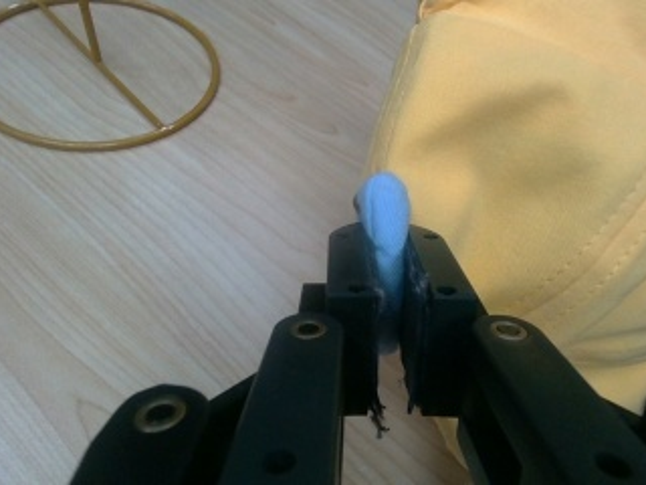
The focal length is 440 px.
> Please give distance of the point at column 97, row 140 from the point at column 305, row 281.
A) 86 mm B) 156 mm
B
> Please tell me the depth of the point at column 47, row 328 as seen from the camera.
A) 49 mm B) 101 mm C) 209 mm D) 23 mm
C
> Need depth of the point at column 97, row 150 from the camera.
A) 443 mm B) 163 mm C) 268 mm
C
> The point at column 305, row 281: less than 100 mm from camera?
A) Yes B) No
B
